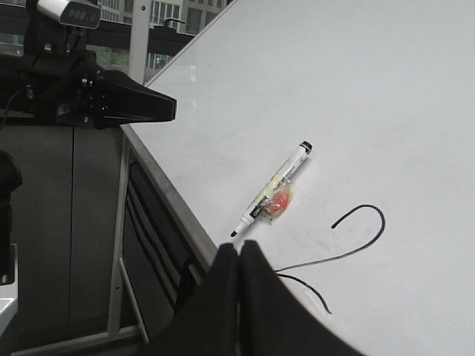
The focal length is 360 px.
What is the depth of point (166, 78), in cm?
82.2
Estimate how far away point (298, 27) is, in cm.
62.3
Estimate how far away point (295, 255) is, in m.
0.363
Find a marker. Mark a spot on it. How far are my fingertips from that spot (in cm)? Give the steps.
Where the fingertips would meet: at (242, 268), depth ~ 11.7 cm
Marker: at (292, 163), depth ~ 41.7 cm
Forward = object depth - fingertip depth = 41.7 - 11.7 = 30.0 cm
Right of the fingertips ~ 6.0 cm
Down from the fingertips ~ -4.0 cm
Straight-line distance = sqrt(forward**2 + right**2 + down**2) = sqrt(30.0**2 + 6.0**2 + (-4.0)**2) = 30.9 cm
